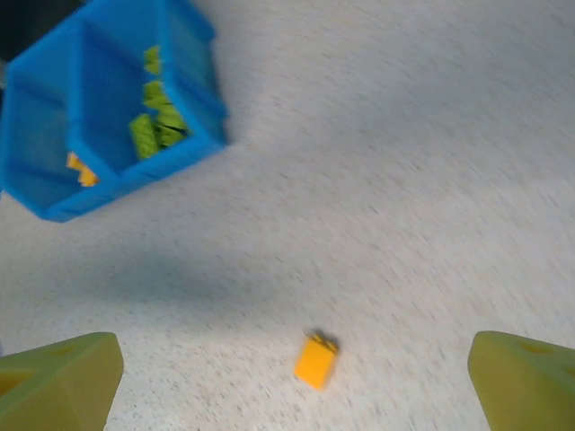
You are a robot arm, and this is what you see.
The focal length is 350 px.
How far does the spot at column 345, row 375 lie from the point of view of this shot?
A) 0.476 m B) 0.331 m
B
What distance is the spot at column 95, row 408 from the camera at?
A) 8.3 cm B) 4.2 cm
A
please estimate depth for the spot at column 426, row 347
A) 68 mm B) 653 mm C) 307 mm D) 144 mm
C
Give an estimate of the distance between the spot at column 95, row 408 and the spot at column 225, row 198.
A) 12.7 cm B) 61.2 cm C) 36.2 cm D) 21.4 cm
C
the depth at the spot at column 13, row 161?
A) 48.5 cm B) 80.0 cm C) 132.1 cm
A
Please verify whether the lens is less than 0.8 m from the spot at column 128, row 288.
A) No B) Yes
B
